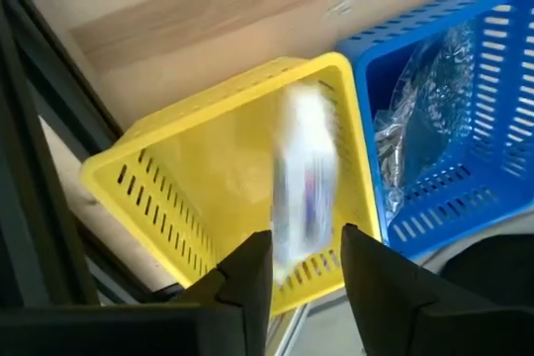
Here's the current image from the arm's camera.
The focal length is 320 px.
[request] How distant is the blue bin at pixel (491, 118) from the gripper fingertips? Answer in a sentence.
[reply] The blue bin at pixel (491, 118) lies roughly 7.0in from the fingertips.
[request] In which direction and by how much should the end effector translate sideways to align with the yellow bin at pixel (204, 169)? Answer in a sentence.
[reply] To line the gripper up with the yellow bin at pixel (204, 169), it needs to move 2.2in left.
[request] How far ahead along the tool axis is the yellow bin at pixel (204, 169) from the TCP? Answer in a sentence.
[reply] Only counting the approach direction, the yellow bin at pixel (204, 169) is forward of the fingertip plane by 3.7in.
